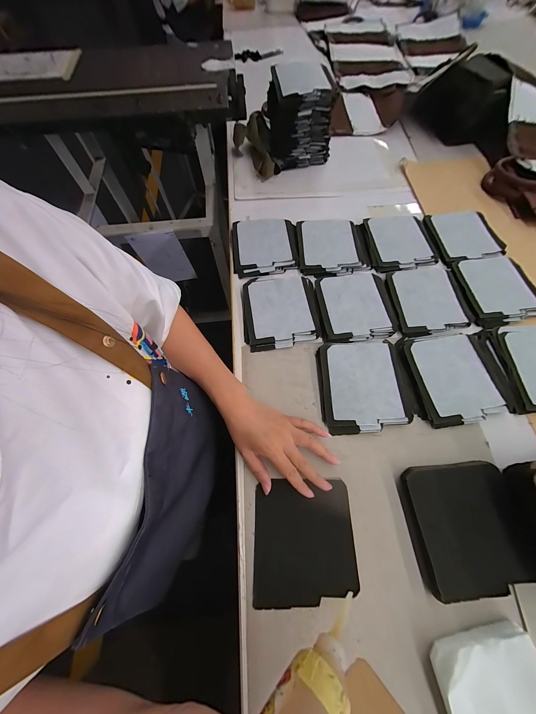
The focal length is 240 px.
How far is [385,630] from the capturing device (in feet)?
0.917

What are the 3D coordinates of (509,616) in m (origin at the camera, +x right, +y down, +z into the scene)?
(0.282, 0.303, 0.280)

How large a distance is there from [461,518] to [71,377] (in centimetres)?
46.3

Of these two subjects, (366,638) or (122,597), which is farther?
(366,638)

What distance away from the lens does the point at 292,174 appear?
1.970 feet

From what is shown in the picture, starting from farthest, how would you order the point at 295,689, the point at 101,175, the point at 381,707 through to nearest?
the point at 101,175
the point at 381,707
the point at 295,689

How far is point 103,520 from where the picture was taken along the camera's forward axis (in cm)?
20.0

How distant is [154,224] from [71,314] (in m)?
0.643

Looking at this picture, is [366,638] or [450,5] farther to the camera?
[450,5]

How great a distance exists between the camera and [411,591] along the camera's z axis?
0.293m

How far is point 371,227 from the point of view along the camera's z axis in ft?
1.707

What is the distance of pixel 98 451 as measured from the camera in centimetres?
20.1

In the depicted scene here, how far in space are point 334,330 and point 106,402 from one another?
35.0cm

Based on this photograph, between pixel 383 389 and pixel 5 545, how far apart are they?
0.424m

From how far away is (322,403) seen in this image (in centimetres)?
38.6

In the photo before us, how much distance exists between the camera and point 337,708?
0.637 feet

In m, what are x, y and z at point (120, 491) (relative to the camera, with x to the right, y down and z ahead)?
(-0.130, 0.119, 0.211)

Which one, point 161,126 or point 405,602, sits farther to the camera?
point 161,126

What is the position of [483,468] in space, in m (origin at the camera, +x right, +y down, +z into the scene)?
(0.294, 0.152, 0.326)

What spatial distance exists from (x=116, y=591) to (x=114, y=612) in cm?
1.9

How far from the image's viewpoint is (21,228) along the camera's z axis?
0.168 metres

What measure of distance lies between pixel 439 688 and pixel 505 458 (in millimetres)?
278

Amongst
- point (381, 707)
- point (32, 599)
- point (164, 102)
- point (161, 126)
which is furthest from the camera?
point (161, 126)
